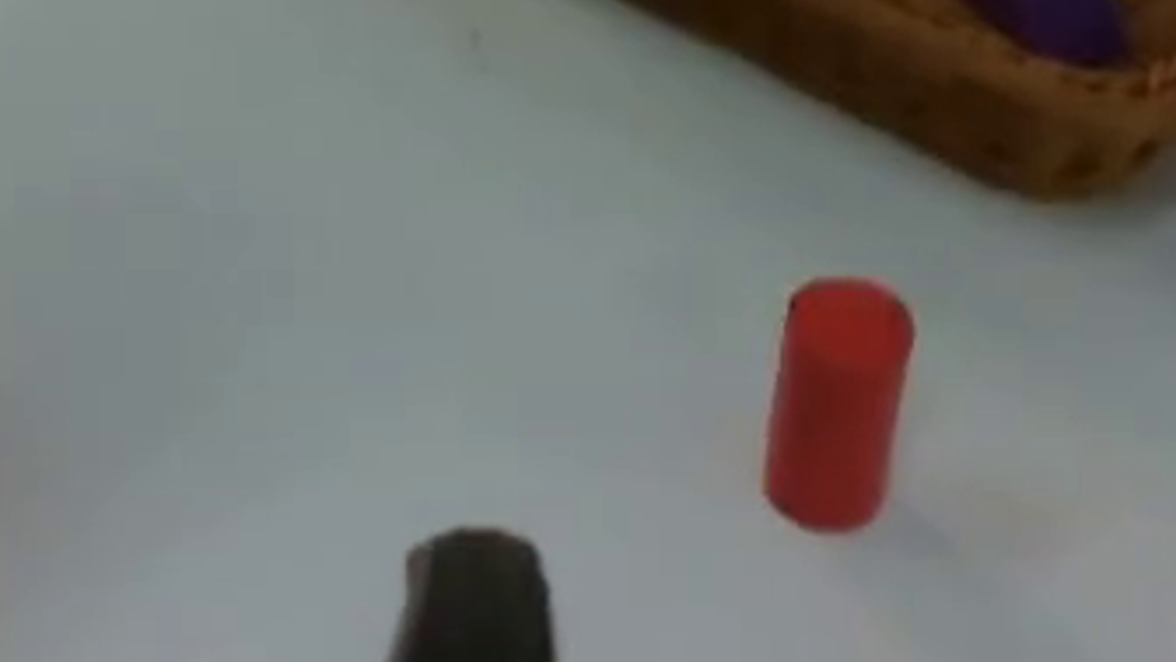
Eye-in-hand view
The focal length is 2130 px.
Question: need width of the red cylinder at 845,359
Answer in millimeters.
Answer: 27

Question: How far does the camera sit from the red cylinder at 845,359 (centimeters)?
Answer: 47.7

